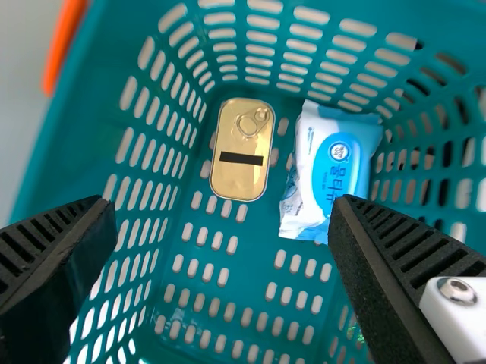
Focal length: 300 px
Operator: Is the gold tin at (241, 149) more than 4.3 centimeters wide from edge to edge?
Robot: Yes
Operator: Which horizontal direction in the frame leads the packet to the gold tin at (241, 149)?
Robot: Left
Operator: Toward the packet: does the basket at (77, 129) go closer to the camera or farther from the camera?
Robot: Farther
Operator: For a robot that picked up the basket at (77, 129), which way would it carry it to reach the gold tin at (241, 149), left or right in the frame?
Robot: Right
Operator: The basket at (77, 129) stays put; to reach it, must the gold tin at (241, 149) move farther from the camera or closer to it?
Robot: Closer
